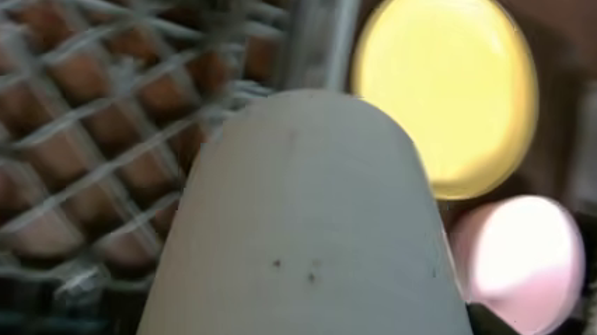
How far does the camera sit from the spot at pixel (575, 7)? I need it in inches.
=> 18.9 in
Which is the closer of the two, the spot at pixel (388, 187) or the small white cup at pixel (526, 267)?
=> the spot at pixel (388, 187)
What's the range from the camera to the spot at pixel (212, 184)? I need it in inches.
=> 3.7 in
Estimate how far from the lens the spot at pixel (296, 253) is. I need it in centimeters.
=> 7.6 cm
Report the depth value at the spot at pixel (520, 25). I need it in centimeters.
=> 44.6 cm
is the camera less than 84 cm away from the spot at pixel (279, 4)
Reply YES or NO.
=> YES
